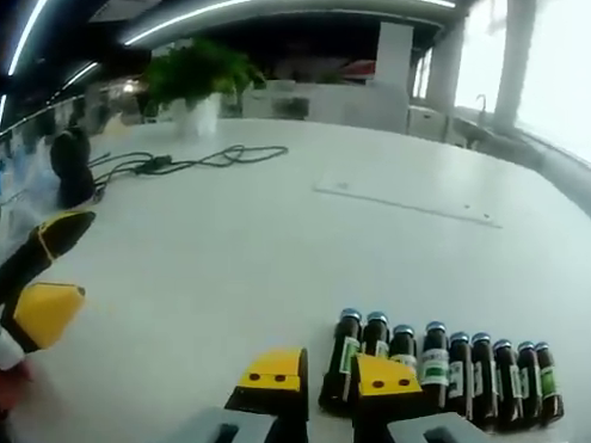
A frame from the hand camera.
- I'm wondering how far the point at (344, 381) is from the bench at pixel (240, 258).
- 15.1 centimetres
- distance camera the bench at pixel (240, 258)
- 23.5 centimetres
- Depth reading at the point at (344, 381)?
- 11.5 centimetres
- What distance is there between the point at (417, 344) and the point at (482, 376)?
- 5.4 centimetres
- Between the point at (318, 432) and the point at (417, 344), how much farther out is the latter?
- 4.4 centimetres
